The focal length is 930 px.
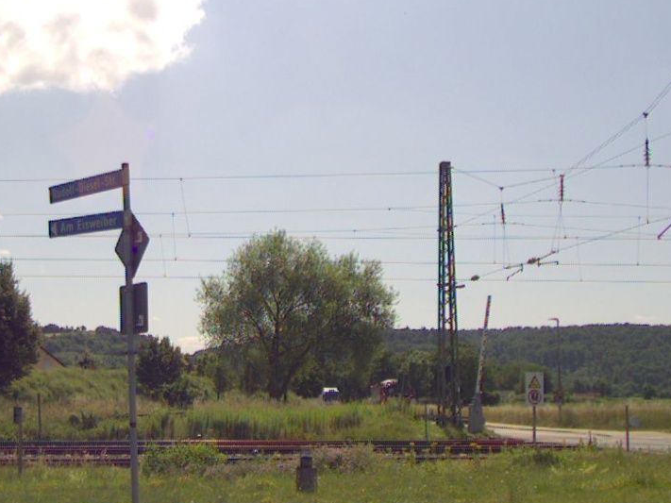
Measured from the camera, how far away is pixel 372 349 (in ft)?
210

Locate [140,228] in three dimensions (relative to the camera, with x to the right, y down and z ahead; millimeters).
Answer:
(-1641, -208, 7806)

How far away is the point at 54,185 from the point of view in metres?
8.23

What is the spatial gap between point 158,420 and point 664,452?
69.9 ft

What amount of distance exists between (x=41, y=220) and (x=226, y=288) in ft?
176

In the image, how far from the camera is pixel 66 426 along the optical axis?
3579 centimetres

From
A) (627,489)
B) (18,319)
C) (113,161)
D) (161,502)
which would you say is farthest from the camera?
(18,319)

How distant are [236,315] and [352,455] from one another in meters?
39.8

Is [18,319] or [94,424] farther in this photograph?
[18,319]

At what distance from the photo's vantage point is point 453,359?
41830mm

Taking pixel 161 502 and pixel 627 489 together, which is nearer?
pixel 161 502

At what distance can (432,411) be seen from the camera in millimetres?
41578

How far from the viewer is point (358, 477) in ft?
58.5

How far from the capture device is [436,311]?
137 ft

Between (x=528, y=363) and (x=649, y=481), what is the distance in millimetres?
8078

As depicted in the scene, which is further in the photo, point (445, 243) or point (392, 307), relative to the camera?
point (392, 307)

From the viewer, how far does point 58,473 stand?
62.3 feet

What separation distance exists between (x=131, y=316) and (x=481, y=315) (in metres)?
34.0

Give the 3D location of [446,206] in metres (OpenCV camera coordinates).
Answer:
(4.52, -1.80, 42.59)

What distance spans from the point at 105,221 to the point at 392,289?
59152 millimetres

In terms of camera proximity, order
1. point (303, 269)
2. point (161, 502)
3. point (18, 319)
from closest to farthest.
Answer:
point (161, 502)
point (18, 319)
point (303, 269)

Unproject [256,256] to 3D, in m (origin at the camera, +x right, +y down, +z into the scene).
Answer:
(-5.21, 0.24, 61.75)

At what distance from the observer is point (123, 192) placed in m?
8.05
